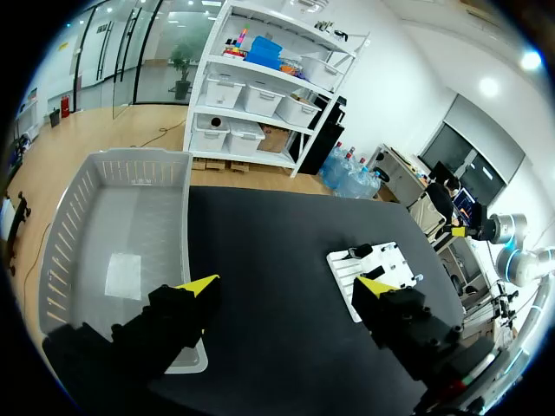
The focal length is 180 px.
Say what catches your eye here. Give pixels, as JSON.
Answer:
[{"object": "clear box", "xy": [131, 225]}]

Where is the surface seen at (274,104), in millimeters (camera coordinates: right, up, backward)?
(-95, 873, -1302)

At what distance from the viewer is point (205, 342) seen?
175mm

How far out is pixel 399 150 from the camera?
103.32 inches

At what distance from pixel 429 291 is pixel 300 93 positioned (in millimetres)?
2019

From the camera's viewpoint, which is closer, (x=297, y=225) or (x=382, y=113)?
(x=297, y=225)

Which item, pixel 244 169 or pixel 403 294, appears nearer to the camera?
pixel 403 294

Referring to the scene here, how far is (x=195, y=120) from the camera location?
1.266 metres

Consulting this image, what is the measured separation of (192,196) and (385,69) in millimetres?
2532

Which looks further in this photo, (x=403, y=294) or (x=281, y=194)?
(x=281, y=194)

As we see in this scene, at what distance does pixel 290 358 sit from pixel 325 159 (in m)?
2.080

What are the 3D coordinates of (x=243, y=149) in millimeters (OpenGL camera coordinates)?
(-385, 560, -1547)

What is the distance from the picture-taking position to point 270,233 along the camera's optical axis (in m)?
0.353

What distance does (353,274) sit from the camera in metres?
0.351

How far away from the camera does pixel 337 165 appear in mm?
1964

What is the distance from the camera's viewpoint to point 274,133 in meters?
1.670

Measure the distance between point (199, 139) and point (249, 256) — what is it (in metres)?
1.410

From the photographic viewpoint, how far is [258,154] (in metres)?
1.720
